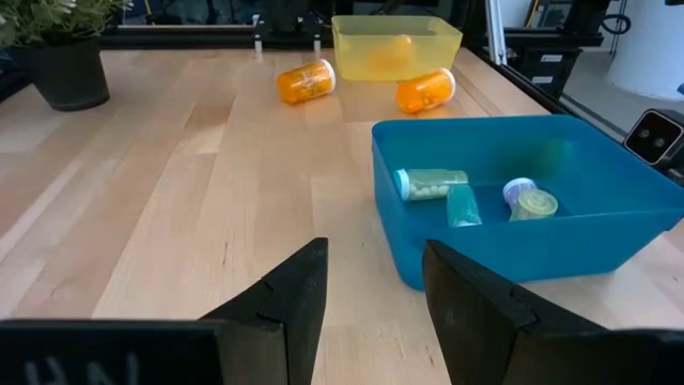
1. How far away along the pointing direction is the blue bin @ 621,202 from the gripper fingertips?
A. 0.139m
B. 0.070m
A
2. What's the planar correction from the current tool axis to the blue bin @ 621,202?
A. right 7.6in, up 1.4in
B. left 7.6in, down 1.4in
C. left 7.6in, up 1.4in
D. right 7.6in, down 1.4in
D
